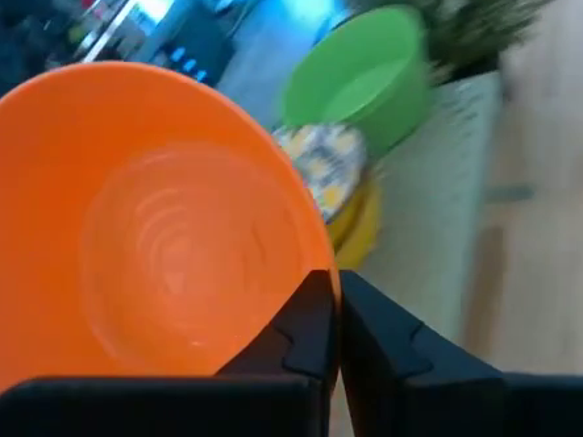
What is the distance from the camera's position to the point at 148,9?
2.587 metres

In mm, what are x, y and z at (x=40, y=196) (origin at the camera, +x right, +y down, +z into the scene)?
(-81, -7, 138)

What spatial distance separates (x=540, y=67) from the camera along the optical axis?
0.447 metres

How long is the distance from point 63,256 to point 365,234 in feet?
0.511

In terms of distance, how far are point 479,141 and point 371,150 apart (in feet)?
0.236

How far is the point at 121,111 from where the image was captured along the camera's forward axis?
0.125 meters

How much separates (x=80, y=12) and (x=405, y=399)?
2926 mm

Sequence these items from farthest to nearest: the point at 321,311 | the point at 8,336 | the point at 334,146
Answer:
the point at 334,146, the point at 8,336, the point at 321,311

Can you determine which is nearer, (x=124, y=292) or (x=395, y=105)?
(x=124, y=292)

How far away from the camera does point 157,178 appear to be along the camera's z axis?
0.460 ft

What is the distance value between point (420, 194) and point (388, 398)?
0.224 meters

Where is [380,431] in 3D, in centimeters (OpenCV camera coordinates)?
(1.4, 3.4, 6.8)

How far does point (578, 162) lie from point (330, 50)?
0.233 meters

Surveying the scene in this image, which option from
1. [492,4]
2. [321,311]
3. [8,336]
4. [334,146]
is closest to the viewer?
[321,311]

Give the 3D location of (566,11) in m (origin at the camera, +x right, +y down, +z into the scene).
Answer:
(0.307, -0.231, 0.468)

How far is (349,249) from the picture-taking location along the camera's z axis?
242 millimetres

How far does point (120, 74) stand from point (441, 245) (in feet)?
0.624

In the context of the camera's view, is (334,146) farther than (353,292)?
Yes

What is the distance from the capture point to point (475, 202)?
246 millimetres

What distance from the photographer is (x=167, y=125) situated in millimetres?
129

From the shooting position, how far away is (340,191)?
0.744ft

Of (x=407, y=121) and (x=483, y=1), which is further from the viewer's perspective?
(x=483, y=1)

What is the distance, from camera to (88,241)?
148 millimetres
